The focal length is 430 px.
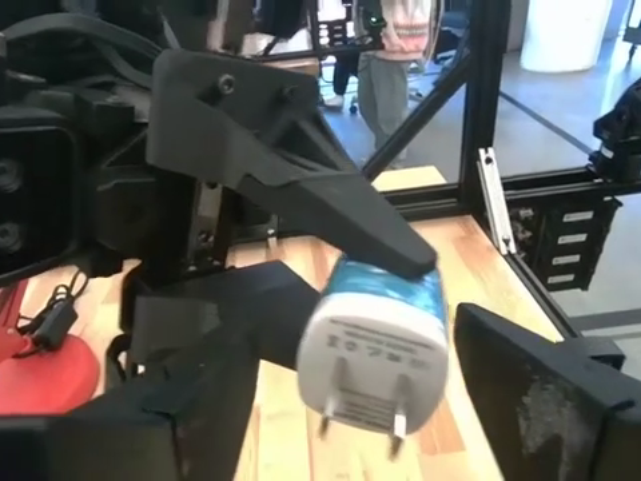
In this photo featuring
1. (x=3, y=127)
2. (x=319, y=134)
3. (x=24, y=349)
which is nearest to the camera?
(x=3, y=127)

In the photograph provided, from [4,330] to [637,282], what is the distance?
83.18 inches

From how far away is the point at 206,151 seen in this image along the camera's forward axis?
11.0 centimetres

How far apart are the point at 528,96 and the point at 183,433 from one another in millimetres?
4207

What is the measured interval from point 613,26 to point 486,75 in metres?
4.657

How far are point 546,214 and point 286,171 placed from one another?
67.7 centimetres

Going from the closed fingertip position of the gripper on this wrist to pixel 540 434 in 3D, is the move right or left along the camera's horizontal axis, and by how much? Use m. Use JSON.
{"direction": "right", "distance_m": 0.026}

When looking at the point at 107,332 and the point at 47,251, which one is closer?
the point at 47,251

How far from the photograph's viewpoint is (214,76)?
0.112 metres

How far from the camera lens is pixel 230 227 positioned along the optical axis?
163 mm

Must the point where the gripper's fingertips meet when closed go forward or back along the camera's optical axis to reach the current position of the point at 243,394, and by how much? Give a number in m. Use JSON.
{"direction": "back", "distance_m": 0.022}

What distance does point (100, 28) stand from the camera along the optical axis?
0.419ft

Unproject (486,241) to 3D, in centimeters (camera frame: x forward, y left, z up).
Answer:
(61.2, -23.6, -0.1)

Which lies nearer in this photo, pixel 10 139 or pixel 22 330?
pixel 10 139

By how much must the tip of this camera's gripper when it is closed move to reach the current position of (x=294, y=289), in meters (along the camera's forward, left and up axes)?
(0.043, 0.020, 0.003)

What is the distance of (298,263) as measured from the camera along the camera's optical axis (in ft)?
1.994

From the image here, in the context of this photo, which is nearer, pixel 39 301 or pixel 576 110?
pixel 39 301

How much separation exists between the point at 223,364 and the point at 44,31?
0.379 feet

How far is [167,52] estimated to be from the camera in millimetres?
103

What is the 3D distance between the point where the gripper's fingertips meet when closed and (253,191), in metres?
0.043

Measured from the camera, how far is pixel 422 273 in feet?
0.320

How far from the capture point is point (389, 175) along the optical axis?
80.8cm

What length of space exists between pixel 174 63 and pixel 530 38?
193.61 inches

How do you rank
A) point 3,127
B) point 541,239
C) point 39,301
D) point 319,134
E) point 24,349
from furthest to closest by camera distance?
point 541,239 > point 39,301 > point 24,349 > point 319,134 > point 3,127

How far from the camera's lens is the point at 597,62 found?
424.0 centimetres

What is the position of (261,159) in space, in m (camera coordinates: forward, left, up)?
(0.109, 0.015, 0.020)

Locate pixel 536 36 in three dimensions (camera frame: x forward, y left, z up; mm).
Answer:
(4060, -2038, 1926)
